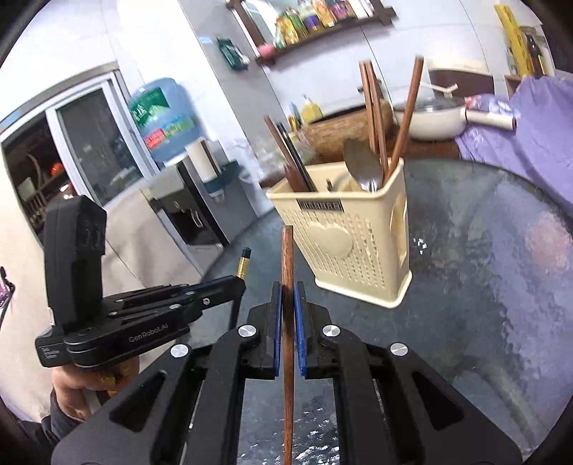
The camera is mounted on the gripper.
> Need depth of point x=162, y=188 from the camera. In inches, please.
Roughly 34.7 inches
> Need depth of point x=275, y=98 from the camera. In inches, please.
Roughly 42.6 inches
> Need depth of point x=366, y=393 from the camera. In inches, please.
Roughly 1.9 inches
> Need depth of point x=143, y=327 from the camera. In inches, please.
Roughly 3.6 inches
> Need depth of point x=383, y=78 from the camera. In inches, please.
Roughly 31.4 inches
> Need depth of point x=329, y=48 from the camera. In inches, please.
Roughly 31.4 inches
